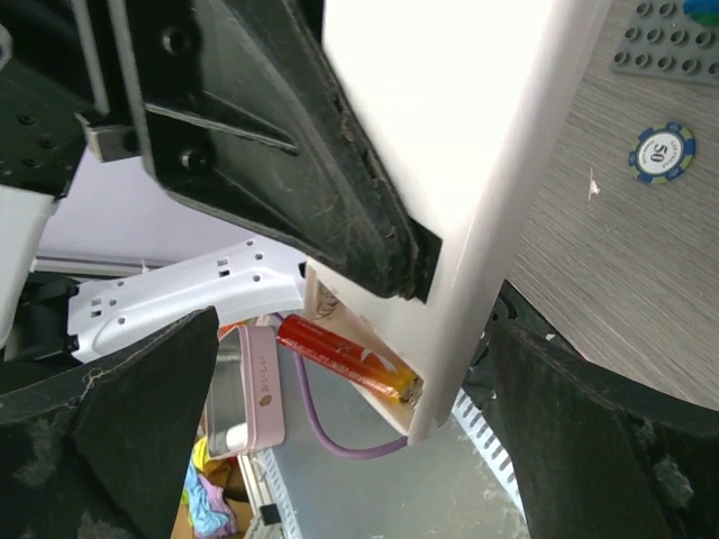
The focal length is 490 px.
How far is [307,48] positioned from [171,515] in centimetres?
11.1

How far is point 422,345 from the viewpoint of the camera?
0.108 meters

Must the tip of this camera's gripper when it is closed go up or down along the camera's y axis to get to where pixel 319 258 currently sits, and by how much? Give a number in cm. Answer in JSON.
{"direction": "up", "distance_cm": 2.0}

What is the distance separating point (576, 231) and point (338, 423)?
37.6 centimetres

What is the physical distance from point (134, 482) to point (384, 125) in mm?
87

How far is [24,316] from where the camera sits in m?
0.366

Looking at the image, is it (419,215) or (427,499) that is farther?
(427,499)

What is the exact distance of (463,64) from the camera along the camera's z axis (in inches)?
3.02

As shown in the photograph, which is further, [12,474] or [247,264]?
[247,264]

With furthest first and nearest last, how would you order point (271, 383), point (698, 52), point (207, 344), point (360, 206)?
point (271, 383) → point (698, 52) → point (207, 344) → point (360, 206)

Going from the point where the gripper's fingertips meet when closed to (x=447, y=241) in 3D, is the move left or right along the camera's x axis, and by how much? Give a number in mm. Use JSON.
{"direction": "right", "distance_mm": 19}

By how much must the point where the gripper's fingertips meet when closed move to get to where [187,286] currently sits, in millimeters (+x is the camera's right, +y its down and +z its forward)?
(-132, -4, 229)

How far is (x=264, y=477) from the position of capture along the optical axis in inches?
29.56

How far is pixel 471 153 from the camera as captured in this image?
0.266ft

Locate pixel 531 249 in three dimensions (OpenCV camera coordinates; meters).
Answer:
(0.140, -0.016, 0.394)

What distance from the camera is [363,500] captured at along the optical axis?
0.544 metres

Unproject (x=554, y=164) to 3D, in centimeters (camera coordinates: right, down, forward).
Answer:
(15.4, -8.3, 38.3)

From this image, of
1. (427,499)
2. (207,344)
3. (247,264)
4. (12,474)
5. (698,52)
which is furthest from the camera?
(427,499)

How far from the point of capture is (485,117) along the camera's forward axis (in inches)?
3.02

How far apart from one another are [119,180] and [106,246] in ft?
0.339

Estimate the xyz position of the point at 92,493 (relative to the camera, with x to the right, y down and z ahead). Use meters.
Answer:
(-0.045, 0.038, 0.082)

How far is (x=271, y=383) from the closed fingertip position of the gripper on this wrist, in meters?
0.605

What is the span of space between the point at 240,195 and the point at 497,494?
366 millimetres

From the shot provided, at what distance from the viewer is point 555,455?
10.0cm

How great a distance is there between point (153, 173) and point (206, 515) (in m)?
2.684

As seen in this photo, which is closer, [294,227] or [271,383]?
[294,227]

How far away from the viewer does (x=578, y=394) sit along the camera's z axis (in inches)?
3.54
